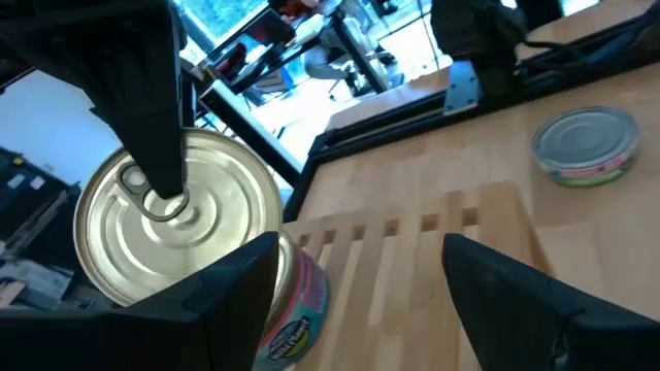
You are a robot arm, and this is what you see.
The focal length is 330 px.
Exercise: find the lateral displacement from the fingertips to the can at (x=585, y=142). I need it in centimeters.
Answer:
Right: 24.1 centimetres.
Give me the range from the camera to the can at (x=585, y=142). I need it in centimeters.
Answer:
~32.9 centimetres.
